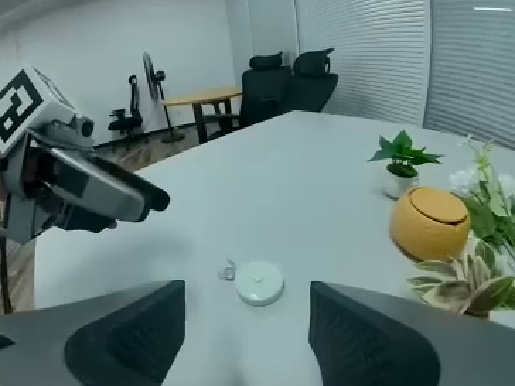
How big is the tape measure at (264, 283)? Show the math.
True span ≈ 4.9 cm
Edge pixels: (236, 283), (283, 283)
Span in the image = 283 - 236 = 47 px
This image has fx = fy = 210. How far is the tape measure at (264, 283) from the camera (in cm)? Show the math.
Distance from the camera = focal length * true span / span in the image = 210 * 4.9 / 47 = 21.9 cm
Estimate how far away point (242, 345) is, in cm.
16.0
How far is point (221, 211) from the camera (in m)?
0.342
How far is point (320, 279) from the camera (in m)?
0.212
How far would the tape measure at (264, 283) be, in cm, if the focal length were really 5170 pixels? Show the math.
Distance from the camera = focal length * true span / span in the image = 5170 * 4.9 / 47 = 539.0 cm
